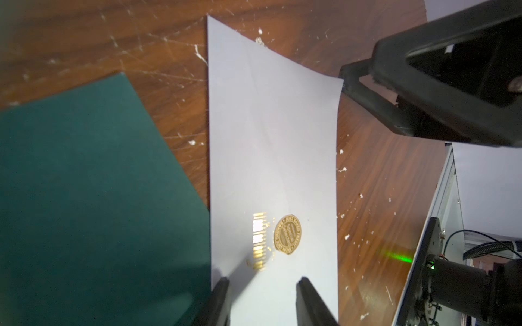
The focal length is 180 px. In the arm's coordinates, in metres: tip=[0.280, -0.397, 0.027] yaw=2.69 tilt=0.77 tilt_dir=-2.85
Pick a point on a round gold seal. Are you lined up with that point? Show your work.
Round gold seal: at (287, 233)
Going straight down, the gripper lands at: (253, 274)
Offset right in the picture ≈ 0.027 m
Offset up in the picture ≈ 0.016 m
Picture right, in the arm's axes = (cos(yaw), sin(yaw)) = (cos(2.69), sin(2.69)) = (-0.900, 0.436)
Picture up, in the arm's axes = (-sin(yaw), cos(yaw)) = (-0.436, -0.900)
Move = offset right * picture right + offset up * picture up = 0.027 * (-0.900, 0.436) + 0.016 * (-0.436, -0.900) = (-0.031, -0.003) m
Goal = tip + move = (0.280, -0.397) + (-0.031, -0.003) = (0.249, -0.400) m
Length of the move = sqrt((-0.031)^2 + (-0.003)^2) = 0.031 m
Lined up (within 0.02 m)? 0.031 >= 0.02, so no
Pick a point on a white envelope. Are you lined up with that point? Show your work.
White envelope: at (274, 102)
Going straight down, the gripper lands at: (253, 274)
Offset right in the picture ≈ 0.015 m
Offset up in the picture ≈ 0.093 m
Picture right, in the arm's axes = (cos(yaw), sin(yaw)) = (cos(2.69), sin(2.69)) = (-0.900, 0.436)
Picture up, in the arm's axes = (-sin(yaw), cos(yaw)) = (-0.436, -0.900)
Move = offset right * picture right + offset up * picture up = 0.015 * (-0.900, 0.436) + 0.093 * (-0.436, -0.900) = (-0.054, -0.077) m
Goal = tip + move = (0.280, -0.397) + (-0.054, -0.077) = (0.226, -0.474) m
Length of the move = sqrt((-0.054)^2 + (-0.077)^2) = 0.094 m
Lined up (within 0.02 m)? 0.094 >= 0.02, so no
